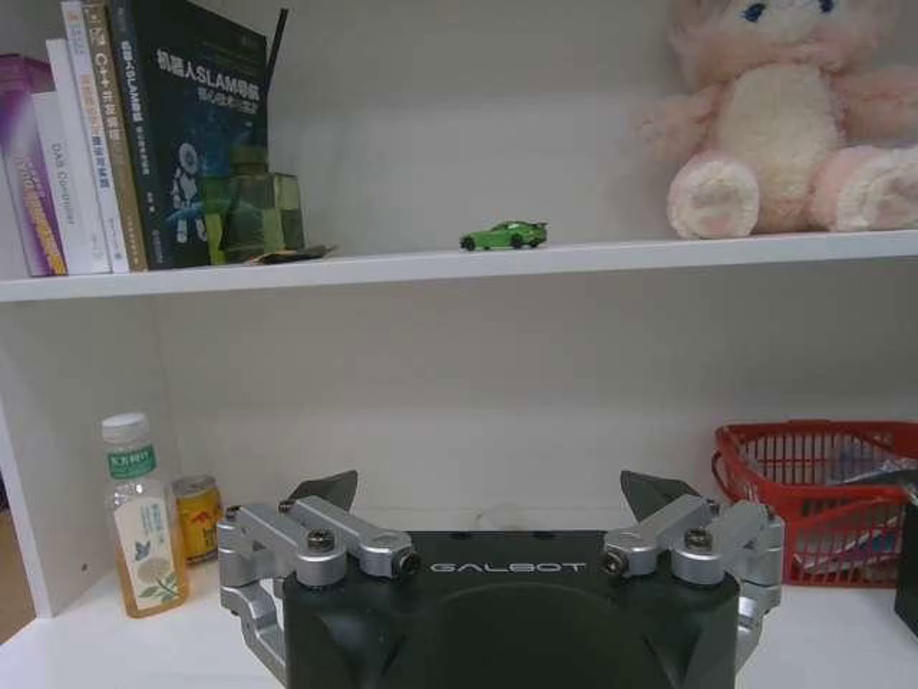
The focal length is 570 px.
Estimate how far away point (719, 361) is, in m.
0.680
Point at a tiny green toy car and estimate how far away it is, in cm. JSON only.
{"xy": [504, 237], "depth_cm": 50.3}
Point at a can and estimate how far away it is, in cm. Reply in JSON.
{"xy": [195, 517], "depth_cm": 64.5}
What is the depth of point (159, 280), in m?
0.491
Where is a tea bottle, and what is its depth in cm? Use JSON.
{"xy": [141, 517], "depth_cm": 55.4}
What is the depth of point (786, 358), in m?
0.670
